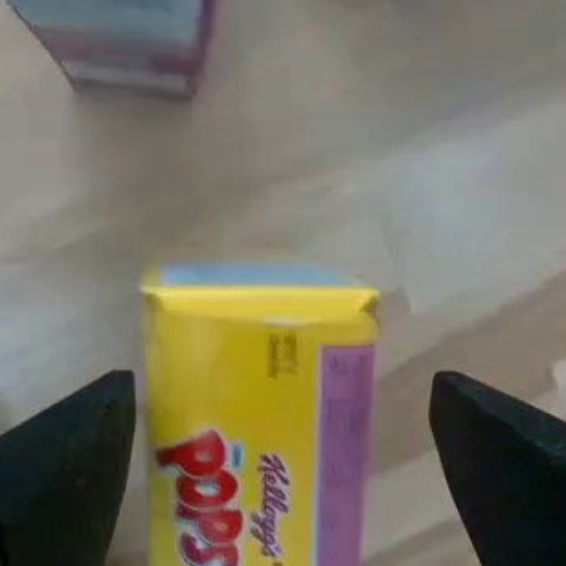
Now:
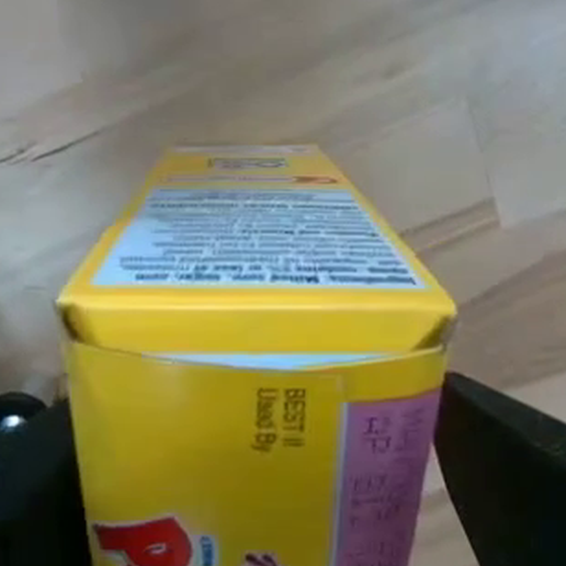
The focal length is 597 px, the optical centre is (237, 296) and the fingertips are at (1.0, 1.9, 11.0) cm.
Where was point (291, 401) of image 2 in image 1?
[288, 343]
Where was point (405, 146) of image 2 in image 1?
[330, 247]
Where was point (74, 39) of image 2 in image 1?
[73, 168]
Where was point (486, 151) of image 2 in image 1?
[394, 251]
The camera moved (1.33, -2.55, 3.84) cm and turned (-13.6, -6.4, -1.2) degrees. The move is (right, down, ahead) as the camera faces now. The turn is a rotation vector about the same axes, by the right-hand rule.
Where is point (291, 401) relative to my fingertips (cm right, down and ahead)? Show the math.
In image 1: (288, 343)
Lens distortion: small
With the camera's turn undone = (288, 343) rotated by (13.6, 6.4, 1.2) degrees = (358, 202)
Disparity in y = 202 − 401 = -199 px
Pixels from centre = 202 − 296 = -94 px
Depth = (focal length × move down − pixels from centre × move ahead) ÷ disparity = (597 × (-2.55) − (-94) × 3.84) ÷ (-199) = (-1522.35 − (-360.96)) ÷ (-199) = -1161.39 ÷ (-199) = 5.8 cm
Right of the camera = (x − centre x) × depth ÷ focal length = (291 − 237) × 5.8 ÷ 597 = 0.5 cm
Down from the camera = (y − centre y) × depth ÷ focal length = (401 − 296) × 5.8 ÷ 597 = 1.0 cm
Offset = (right, down, depth) − fingertips = (0.5, 1.0, 5.8) − (1.0, 1.9, 11.0) = (-0.5, -0.9, -5.2) cm
Is that point where the fingertips would close? no
